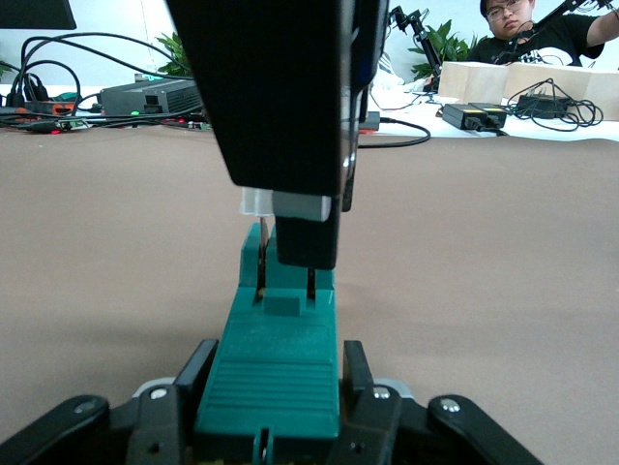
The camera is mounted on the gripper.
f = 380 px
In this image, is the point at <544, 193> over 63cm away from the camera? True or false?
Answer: false
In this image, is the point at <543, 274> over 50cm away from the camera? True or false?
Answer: false
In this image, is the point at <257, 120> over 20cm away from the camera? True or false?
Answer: false
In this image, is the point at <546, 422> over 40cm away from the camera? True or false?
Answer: false
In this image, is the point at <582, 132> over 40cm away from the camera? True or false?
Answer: true
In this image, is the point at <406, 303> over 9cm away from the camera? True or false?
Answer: true
